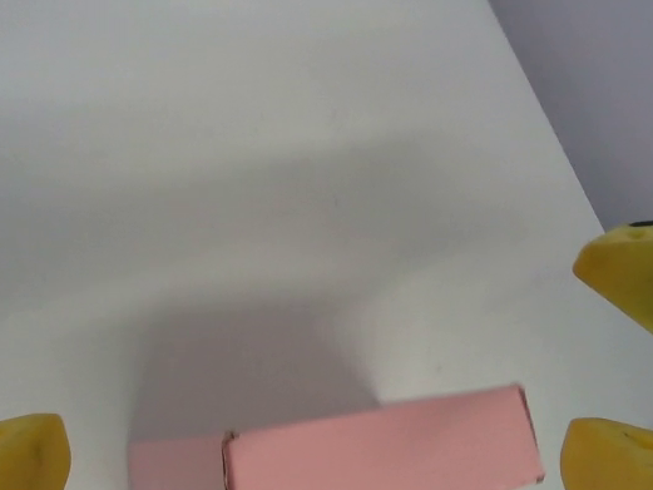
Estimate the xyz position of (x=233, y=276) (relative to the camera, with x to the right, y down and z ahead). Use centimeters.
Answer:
(-5.2, 1.8, 27.5)

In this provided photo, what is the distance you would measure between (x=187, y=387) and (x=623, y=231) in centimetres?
21.1

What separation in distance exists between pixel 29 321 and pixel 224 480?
0.411 feet

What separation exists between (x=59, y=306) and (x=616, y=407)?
48.9 cm

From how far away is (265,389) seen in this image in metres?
0.263

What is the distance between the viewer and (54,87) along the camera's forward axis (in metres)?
0.250

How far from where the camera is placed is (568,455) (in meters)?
0.092

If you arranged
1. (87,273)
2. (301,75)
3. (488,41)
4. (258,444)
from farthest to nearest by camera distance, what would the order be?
(488,41) → (301,75) → (87,273) → (258,444)

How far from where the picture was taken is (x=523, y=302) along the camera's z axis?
1.436ft

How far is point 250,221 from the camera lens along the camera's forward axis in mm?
295

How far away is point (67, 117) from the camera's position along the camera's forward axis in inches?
9.78

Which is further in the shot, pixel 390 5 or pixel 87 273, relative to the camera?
pixel 390 5

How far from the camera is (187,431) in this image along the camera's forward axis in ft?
0.757

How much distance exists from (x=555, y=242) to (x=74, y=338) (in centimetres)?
45.7

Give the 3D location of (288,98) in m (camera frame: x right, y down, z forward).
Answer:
(-0.027, -0.103, 0.349)

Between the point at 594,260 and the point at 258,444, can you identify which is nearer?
the point at 258,444

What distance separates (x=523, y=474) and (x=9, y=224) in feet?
0.824

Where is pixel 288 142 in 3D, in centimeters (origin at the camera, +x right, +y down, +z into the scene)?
(-2.6, -7.0, 33.5)

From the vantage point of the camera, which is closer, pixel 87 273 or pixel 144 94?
pixel 87 273

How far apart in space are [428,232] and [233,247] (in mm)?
173

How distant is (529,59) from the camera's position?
2.091 ft

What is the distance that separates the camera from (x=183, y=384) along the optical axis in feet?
0.780

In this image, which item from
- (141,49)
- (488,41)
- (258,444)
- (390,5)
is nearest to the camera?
(258,444)
